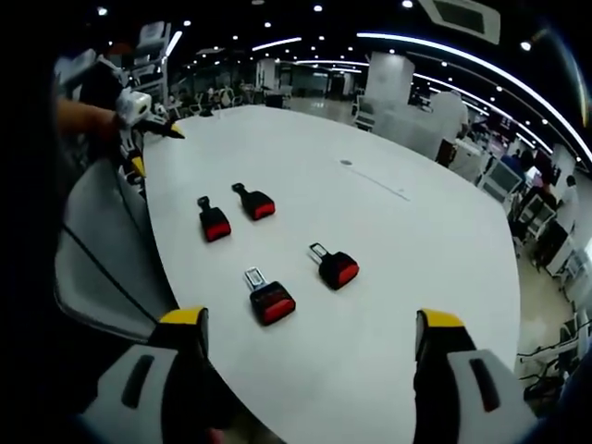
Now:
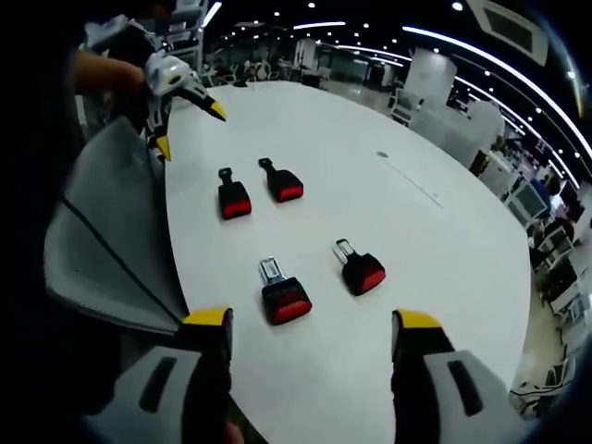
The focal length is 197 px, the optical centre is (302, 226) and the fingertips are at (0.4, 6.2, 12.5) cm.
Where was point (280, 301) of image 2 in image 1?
[267, 303]
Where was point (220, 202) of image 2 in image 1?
[202, 227]
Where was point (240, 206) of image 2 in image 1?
[220, 229]
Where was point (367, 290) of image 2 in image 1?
[344, 284]
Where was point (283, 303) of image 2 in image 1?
[269, 305]
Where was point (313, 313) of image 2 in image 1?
[297, 310]
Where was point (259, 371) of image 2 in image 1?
[258, 368]
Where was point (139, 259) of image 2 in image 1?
[133, 280]
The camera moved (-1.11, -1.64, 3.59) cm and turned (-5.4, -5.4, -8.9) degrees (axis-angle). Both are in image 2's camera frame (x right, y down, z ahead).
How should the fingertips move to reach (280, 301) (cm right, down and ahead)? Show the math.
In image 1: (267, 303)
Lens distortion: small
Corrected for the turn = (267, 303) rotated by (5.4, 5.4, 8.9) degrees = (277, 277)
Shift in y = 277 - 301 = -24 px
Pixels from centre = 277 - 226 = 51 px
Depth = (focal length · move down - pixels from centre · move ahead) / shift = (197 · (-1.64) - 51 · 3.59) / (-24) = (-323.08 - 183.09) / (-24) = -506.17 / (-24) = 21.1 cm
Right of the camera ≈ -2.4 cm
Down from the camera ≈ 8.5 cm
From the fingertips = (right, down, depth) - fingertips = (-2.4, 8.5, 21.1) - (0.4, 6.2, 12.5) = (-2.8, 2.3, 8.6) cm
If I closed now, would that point be between the fingertips? no
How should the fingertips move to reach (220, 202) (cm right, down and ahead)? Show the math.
In image 1: (202, 227)
Lens distortion: small
Corrected for the turn = (202, 227) rotated by (5.4, 5.4, 8.9) degrees = (226, 195)
Shift in y = 195 - 202 = -7 px, too small to triangulate
Depth by eye ≈ 30.2 cm
Right of the camera ≈ -13.5 cm
Down from the camera ≈ -4.0 cm
From the fingertips = (right, down, depth) - fingertips = (-13.5, -4.0, 30.2) - (0.4, 6.2, 12.5) = (-13.9, -10.2, 17.7) cm
If I closed now, would that point be between the fingertips? no
